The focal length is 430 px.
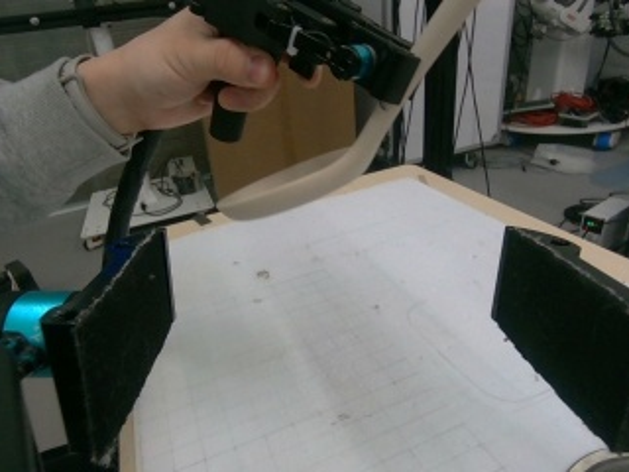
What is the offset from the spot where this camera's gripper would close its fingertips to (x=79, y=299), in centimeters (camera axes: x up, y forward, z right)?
(-0.4, -4.4, -4.1)

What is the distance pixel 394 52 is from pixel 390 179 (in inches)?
23.64

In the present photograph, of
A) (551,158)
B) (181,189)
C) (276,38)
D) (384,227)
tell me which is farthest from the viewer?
(551,158)

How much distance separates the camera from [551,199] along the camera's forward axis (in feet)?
7.680

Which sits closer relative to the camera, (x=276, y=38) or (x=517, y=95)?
(x=276, y=38)

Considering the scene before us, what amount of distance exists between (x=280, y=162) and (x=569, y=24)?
2115 millimetres

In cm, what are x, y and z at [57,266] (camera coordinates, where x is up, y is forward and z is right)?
(-15.3, 206.6, -129.0)

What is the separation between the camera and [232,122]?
0.923ft

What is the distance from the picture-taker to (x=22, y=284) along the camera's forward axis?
5.322 ft

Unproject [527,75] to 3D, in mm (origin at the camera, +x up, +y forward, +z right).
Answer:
(1196, 3272, 1586)

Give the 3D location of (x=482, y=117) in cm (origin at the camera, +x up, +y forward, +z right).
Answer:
(72.8, 267.3, 102.4)

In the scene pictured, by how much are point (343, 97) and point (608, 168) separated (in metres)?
1.672

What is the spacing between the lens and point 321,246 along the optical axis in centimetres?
59.6

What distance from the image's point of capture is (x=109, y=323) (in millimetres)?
72

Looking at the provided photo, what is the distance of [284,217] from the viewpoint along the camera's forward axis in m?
0.694

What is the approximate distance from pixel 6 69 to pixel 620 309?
3.183 m

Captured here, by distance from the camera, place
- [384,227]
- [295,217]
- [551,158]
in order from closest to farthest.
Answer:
[384,227] < [295,217] < [551,158]

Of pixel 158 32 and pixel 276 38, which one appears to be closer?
pixel 276 38

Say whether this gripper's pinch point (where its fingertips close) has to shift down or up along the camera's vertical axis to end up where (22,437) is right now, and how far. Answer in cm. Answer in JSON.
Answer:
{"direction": "down", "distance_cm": 1.7}

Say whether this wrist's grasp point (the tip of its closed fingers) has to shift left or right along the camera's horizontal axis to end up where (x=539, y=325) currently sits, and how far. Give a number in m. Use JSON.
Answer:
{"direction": "right", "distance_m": 0.037}

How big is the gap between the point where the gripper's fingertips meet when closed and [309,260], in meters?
0.455

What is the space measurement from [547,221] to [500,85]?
38.14 inches

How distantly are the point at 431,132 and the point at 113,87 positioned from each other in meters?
1.477

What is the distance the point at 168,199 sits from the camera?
2410mm

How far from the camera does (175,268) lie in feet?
1.903

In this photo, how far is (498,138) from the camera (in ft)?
9.282

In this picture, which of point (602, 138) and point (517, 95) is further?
point (517, 95)
